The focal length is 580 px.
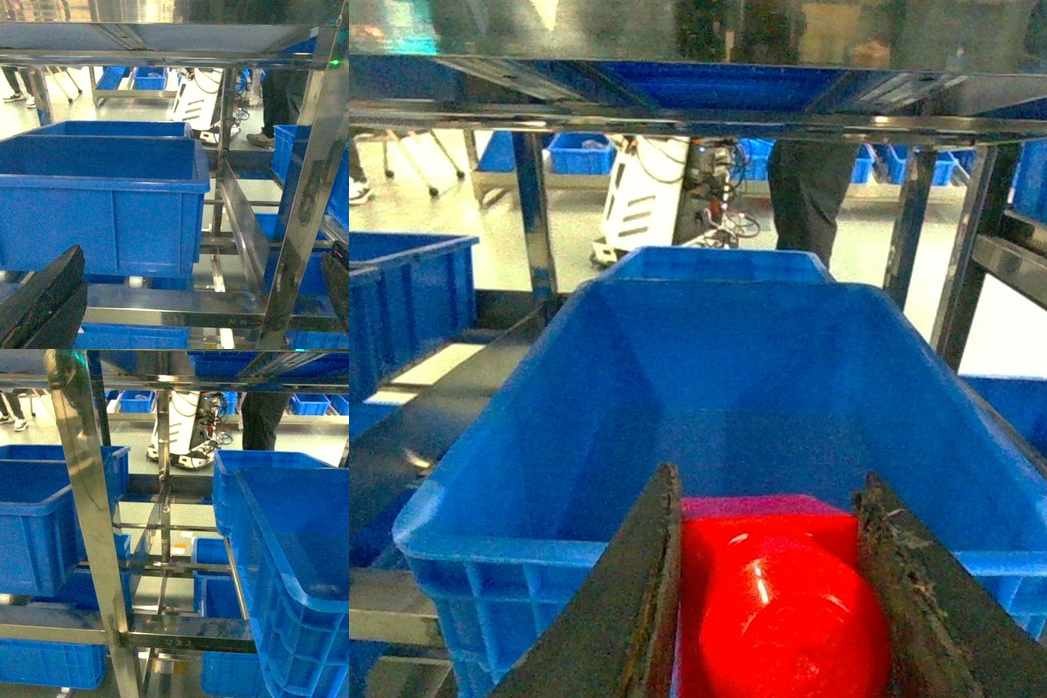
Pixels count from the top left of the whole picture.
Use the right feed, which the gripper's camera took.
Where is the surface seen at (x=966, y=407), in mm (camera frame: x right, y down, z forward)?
(180, 40, 388)

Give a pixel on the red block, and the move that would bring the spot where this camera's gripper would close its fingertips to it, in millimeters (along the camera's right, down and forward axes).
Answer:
(778,596), offset (0, 6, -27)

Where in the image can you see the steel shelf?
[670,110]

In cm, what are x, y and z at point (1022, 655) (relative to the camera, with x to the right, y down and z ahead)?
(3.6, 3.4, 6.3)

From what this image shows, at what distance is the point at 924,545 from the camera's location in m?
0.075

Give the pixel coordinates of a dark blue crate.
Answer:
(742,378)

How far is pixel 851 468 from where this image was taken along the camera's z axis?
0.590 m

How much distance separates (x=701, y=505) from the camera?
3.71 inches

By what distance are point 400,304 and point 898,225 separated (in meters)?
0.805

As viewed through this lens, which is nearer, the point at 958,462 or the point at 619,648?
the point at 619,648

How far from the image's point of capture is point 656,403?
0.700 metres

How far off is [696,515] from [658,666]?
0.089 ft

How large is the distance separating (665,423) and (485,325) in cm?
62.1

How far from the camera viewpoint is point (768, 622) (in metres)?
0.072

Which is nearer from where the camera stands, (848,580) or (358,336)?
(848,580)

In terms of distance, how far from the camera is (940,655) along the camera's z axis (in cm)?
6.2

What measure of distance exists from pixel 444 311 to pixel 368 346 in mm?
263

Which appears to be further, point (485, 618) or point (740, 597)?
point (485, 618)

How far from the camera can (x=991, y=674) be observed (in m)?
0.060

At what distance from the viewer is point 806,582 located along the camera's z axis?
75 millimetres
